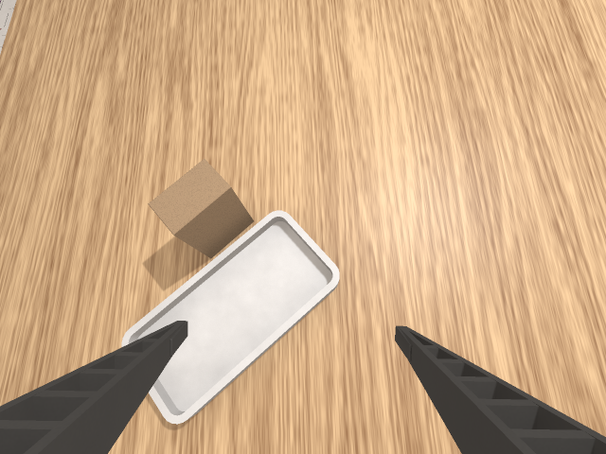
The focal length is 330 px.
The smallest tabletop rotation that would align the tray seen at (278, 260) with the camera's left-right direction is 41 degrees.
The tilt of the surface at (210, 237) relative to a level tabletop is 90 degrees.
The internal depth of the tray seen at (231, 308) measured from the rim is 20 millimetres.
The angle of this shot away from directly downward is 18 degrees.
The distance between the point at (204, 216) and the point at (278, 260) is 126 millimetres.
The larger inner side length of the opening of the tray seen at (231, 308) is 254 millimetres.
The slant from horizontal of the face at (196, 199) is 0 degrees.
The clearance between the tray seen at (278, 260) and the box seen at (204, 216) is 14 millimetres.
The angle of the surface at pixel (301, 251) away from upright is 89 degrees.
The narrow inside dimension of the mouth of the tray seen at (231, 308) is 116 millimetres.
